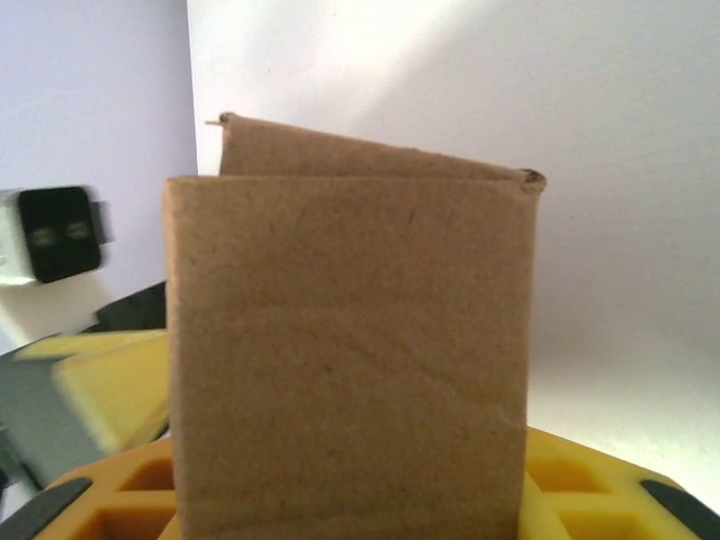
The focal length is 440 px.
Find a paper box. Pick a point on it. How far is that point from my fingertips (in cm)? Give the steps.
Where the fingertips would meet: at (367, 436), depth ≈ 9.4 cm
Paper box: at (351, 276), depth ≈ 5.5 cm
Ahead = object depth − fingertip depth = 5.5 − 9.4 = -3.9 cm
Right of the fingertips ≈ -0.2 cm
Down from the fingertips ≈ -3.5 cm
Distance = √(ahead² + right² + down²) = √((-3.9)² + (-0.2)² + (-3.5)²) = 5.2 cm
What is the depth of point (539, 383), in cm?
14.9
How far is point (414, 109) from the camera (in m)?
0.195
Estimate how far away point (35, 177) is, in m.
0.537
